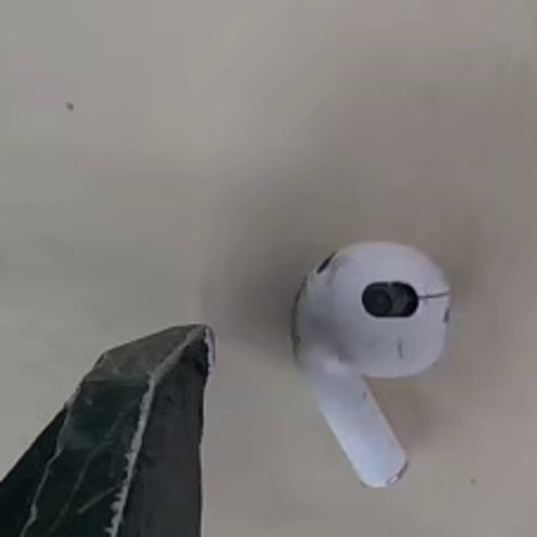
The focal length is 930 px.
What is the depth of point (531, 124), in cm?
10.4
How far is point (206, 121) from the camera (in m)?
0.102
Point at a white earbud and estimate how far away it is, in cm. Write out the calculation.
Position in the image: (372, 306)
Edge pixels: (335, 433), (394, 245)
Span in the image = √((394 − 335)² + (433 − 245)²) = 197 px
Physical span ≈ 2.4 cm
Depth = focal length × physical span / span in the image = 930 × 2.4 / 197 = 11.3 cm
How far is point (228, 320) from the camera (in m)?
0.108
